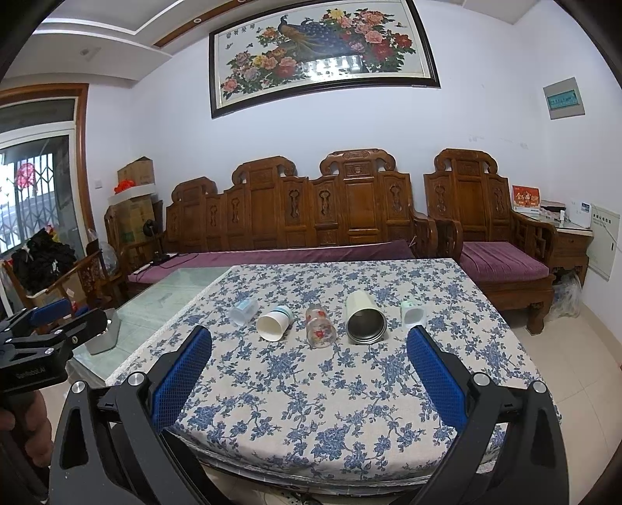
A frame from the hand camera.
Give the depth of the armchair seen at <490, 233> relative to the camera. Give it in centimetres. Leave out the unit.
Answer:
131.9
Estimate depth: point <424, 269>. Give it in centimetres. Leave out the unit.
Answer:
83.3
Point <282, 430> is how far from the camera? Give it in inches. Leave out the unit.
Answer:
12.4
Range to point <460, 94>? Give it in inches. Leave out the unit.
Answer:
45.9
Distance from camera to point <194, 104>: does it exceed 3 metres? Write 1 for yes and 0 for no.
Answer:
0
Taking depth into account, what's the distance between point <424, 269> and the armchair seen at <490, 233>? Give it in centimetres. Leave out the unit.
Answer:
99.0
